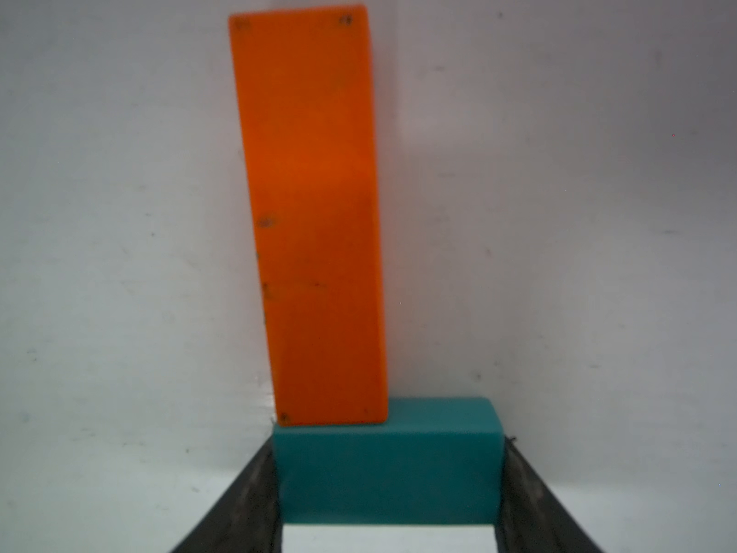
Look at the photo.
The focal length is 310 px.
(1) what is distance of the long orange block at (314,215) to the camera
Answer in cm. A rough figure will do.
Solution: Approximately 7 centimeters
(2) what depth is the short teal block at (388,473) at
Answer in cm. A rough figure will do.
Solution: Approximately 8 centimeters
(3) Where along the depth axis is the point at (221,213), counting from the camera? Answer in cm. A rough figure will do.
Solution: Approximately 8 centimeters
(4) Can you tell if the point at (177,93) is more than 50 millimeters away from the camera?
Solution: Yes
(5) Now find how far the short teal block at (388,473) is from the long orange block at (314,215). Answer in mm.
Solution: Approximately 61 millimeters
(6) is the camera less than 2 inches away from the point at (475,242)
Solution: No
